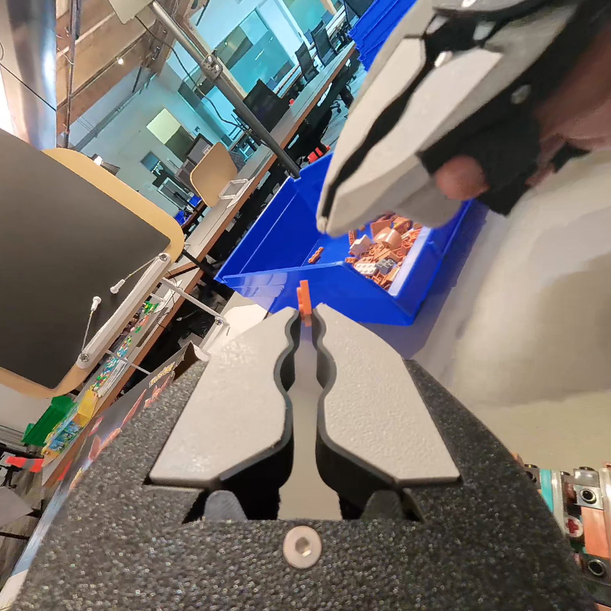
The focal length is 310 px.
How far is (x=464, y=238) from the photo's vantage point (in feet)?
1.042

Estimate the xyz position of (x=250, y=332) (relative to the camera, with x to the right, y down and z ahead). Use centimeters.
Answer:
(-1.9, 1.0, 10.8)

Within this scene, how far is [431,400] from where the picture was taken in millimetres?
80

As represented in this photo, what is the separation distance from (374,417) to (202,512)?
42 mm

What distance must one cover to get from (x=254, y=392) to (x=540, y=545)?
0.213 feet

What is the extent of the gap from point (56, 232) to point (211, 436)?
0.550 meters

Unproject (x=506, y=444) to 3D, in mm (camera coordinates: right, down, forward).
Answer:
(120, 84, 180)

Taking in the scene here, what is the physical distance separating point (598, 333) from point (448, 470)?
0.192 m

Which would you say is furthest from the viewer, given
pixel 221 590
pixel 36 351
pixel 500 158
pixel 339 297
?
pixel 36 351

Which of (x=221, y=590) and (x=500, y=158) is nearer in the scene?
(x=221, y=590)

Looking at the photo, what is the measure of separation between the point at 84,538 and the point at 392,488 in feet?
0.184

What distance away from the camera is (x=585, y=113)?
13.9cm

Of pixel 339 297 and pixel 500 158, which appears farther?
pixel 339 297

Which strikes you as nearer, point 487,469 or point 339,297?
point 487,469

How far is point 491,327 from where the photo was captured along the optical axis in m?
0.236

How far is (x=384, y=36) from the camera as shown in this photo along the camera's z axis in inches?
32.18

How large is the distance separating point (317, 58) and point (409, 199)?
21.192 ft

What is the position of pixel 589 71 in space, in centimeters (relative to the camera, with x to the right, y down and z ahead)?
(10.8, -8.8, 12.8)

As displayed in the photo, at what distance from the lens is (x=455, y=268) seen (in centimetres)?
29.8

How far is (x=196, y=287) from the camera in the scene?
2.713 m

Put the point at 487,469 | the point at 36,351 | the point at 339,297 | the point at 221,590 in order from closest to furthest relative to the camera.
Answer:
the point at 221,590 → the point at 487,469 → the point at 339,297 → the point at 36,351

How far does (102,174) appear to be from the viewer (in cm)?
52.4

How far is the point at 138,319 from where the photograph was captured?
80.74 inches
